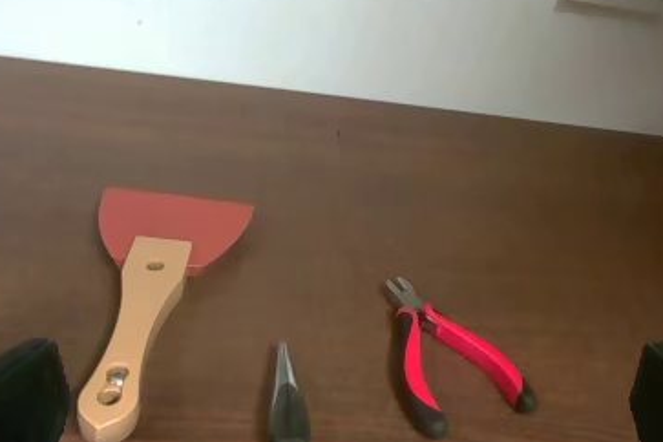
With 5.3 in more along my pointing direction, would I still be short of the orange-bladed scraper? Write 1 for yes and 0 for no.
1

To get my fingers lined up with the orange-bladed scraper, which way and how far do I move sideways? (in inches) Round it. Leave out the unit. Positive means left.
+5

